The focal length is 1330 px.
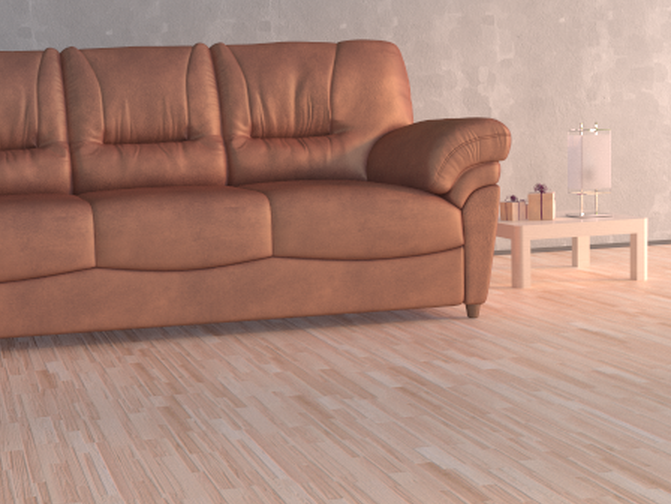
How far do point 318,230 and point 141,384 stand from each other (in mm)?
963

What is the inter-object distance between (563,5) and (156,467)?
421 cm

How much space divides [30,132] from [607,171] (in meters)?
2.27

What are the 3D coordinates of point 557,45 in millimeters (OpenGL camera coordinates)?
(1021, 951, -6292)

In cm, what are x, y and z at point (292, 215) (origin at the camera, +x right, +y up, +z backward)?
(-14, 11, -419)

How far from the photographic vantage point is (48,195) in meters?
4.34

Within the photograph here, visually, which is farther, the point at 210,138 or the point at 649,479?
the point at 210,138

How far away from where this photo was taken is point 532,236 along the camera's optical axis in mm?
5111

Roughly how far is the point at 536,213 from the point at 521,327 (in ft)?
3.80

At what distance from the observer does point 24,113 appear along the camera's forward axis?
15.1 ft

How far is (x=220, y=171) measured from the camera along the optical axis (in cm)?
472

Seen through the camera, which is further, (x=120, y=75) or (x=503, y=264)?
(x=503, y=264)

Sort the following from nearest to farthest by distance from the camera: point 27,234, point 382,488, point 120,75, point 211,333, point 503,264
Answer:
1. point 382,488
2. point 27,234
3. point 211,333
4. point 120,75
5. point 503,264

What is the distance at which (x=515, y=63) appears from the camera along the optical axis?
6242 millimetres

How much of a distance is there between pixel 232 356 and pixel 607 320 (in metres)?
1.26

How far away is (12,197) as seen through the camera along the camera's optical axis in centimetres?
429

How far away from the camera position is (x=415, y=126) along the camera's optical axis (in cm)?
476

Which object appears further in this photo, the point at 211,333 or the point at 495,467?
the point at 211,333

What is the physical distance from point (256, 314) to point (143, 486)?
1.72m

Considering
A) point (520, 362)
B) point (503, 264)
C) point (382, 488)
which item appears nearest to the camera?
point (382, 488)

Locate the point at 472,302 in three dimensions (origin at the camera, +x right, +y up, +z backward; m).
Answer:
(0.44, -0.17, -4.40)

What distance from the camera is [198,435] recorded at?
2.90 metres

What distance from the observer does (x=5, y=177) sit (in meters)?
4.49
